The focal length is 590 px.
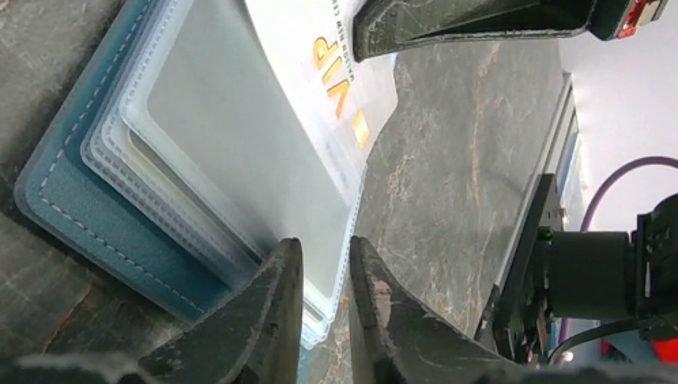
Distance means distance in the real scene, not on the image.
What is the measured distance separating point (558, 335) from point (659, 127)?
1.104 ft

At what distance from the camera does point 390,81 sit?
213 millimetres

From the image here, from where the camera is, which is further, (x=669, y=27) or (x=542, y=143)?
(x=669, y=27)

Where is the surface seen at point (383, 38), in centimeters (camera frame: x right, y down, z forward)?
(1.4, -4.8, 18.4)

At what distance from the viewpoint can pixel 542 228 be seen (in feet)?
1.414

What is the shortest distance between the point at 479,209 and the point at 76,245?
271 mm

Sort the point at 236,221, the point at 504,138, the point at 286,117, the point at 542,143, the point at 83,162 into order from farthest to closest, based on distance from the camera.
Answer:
the point at 542,143 > the point at 504,138 > the point at 286,117 > the point at 236,221 > the point at 83,162

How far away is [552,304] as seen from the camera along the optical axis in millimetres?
415

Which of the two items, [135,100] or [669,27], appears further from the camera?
[669,27]

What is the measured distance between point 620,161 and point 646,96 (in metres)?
0.086

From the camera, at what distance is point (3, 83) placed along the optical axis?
0.102m

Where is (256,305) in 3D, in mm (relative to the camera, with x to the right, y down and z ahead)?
(-14, 19, 100)

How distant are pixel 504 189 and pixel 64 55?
32.4cm

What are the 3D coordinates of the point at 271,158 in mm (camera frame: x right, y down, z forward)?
(-17, -8, 147)

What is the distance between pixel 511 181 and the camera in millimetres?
412

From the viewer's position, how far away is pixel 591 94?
66.5 centimetres

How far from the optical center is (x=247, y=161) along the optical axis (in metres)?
0.137

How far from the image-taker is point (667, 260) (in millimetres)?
361

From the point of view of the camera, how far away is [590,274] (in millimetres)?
399

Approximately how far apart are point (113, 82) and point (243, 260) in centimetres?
5.0

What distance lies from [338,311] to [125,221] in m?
0.102

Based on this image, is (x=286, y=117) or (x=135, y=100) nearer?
(x=135, y=100)

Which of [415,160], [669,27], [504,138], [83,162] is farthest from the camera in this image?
[669,27]
